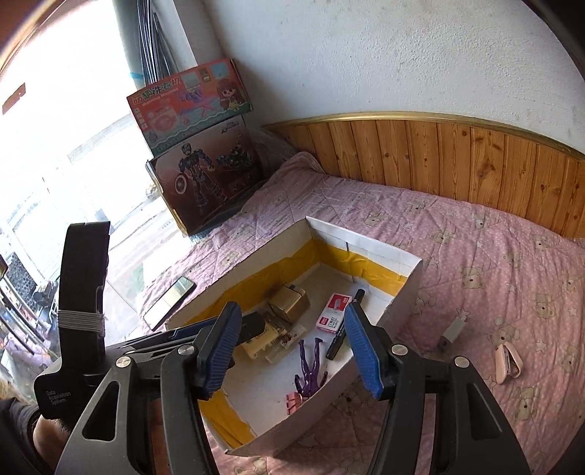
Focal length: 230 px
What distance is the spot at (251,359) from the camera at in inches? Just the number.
13.2
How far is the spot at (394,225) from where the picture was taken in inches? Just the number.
19.3
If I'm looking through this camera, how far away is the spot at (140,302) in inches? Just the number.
21.9
